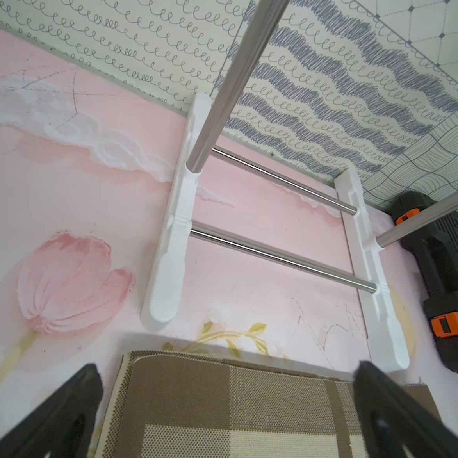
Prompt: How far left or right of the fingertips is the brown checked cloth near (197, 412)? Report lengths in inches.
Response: 1.2 inches left

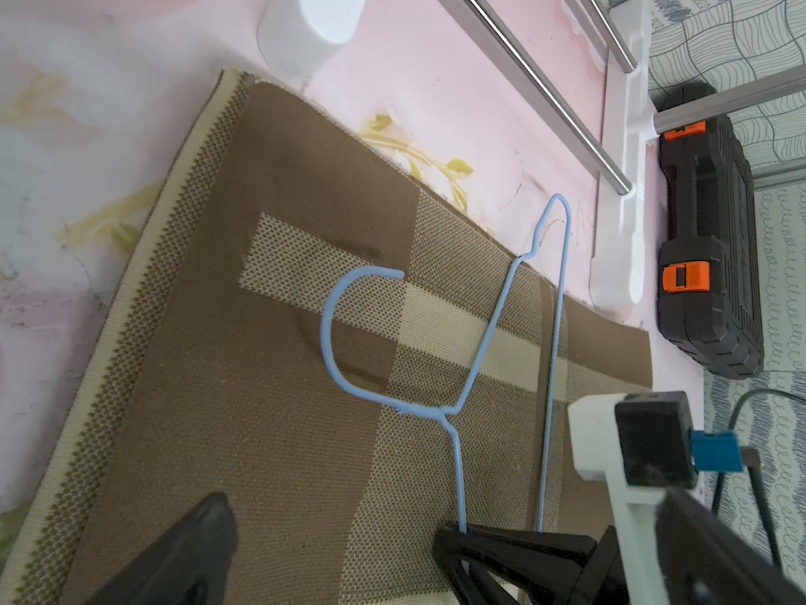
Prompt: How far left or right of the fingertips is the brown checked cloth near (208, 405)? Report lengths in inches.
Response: 3.6 inches left

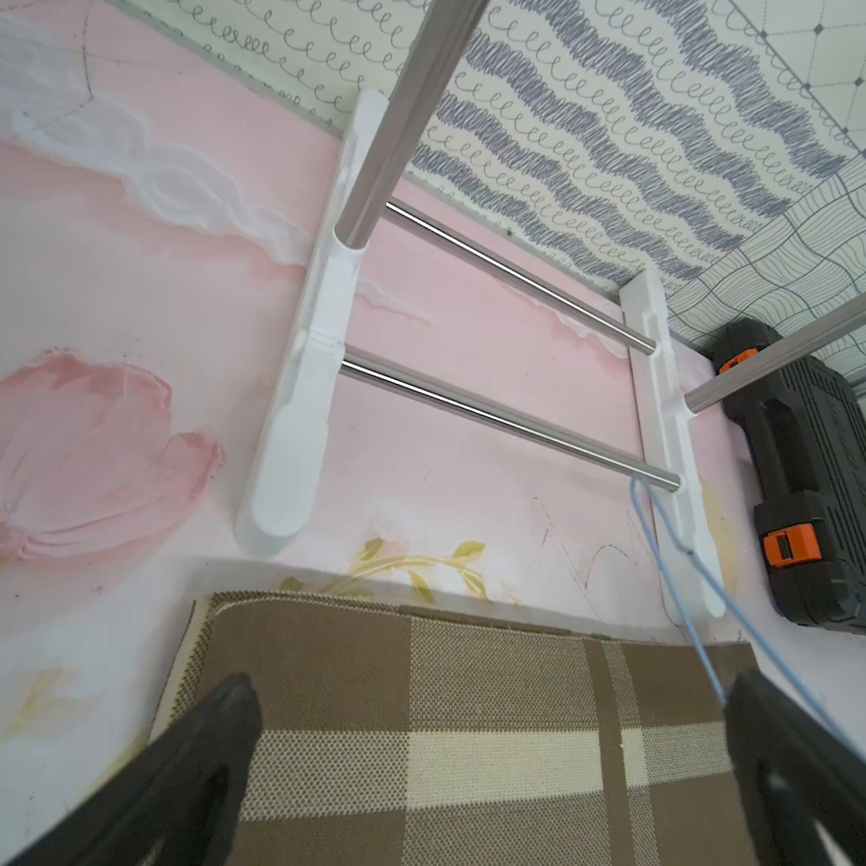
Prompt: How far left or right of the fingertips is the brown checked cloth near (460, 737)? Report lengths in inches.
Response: 0.7 inches left

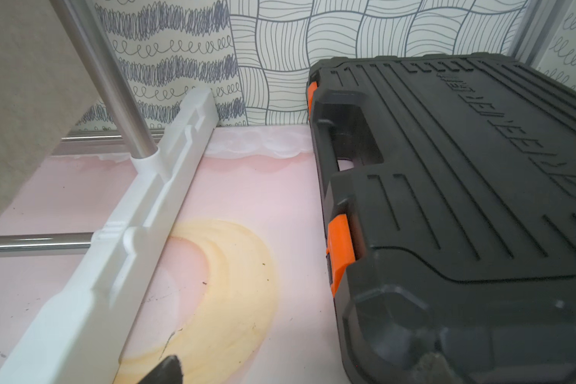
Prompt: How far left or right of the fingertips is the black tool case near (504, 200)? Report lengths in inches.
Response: 5.1 inches right

